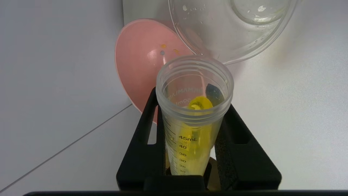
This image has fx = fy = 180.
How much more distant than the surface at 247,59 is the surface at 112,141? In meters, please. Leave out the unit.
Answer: 0.224
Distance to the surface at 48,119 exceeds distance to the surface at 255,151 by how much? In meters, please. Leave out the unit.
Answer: 0.207
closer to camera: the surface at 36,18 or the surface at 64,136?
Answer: surface at 36,18
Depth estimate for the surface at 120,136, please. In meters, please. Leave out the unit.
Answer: 0.468
